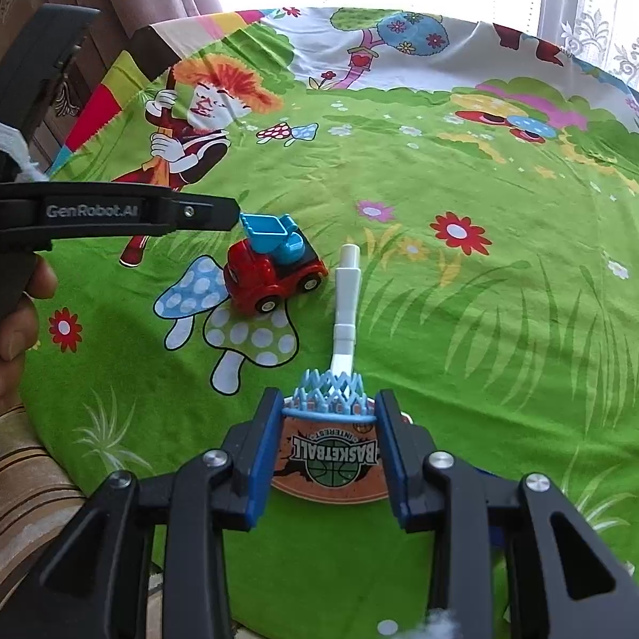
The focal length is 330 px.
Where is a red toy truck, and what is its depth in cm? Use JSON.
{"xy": [274, 278], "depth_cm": 16.9}
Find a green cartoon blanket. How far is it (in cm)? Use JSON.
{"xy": [485, 326], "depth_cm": 16.3}
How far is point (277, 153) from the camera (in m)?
0.260
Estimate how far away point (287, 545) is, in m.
0.124
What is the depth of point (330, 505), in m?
0.132
